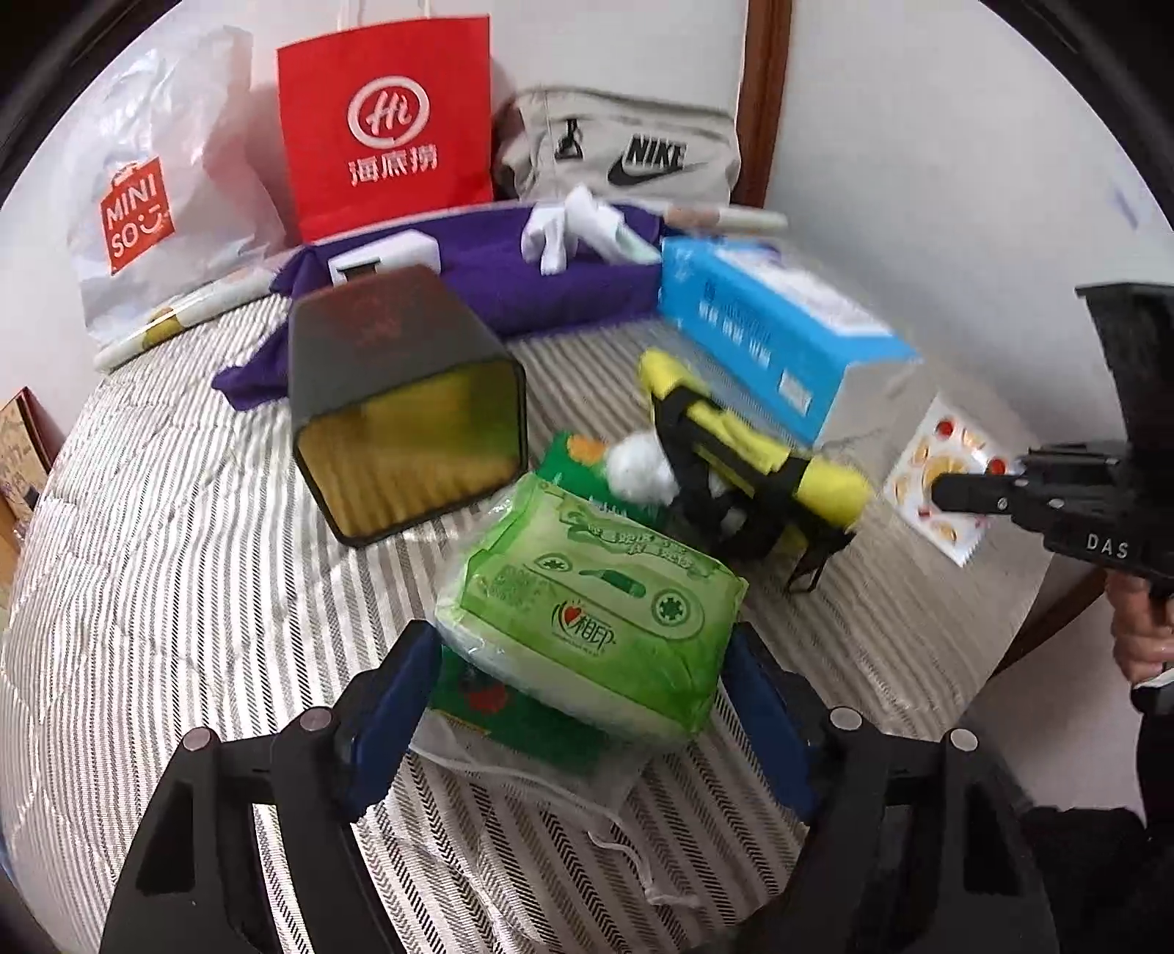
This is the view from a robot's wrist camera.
if the fingers only open to 3 cm, is the green packet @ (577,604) narrow enough for them?
No.
Holding the camera still, in which sideways direction must the dark box @ (405,395) be moved to be centred in the image?
Right.
To be at the green packet, must the purple cloth @ (515,282) go farther from the camera or closer to it?
Closer.
The dark box @ (405,395) won't move. To reach it, does the green packet go up or down in the image?
Up.
Along the camera's axes, how far is it from the purple cloth @ (515,282) to the dark box @ (405,395) in each of left/right, up/down and forward/back? (in cm) Roughly is fine.
2 cm to the left, 10 cm down, 11 cm back.
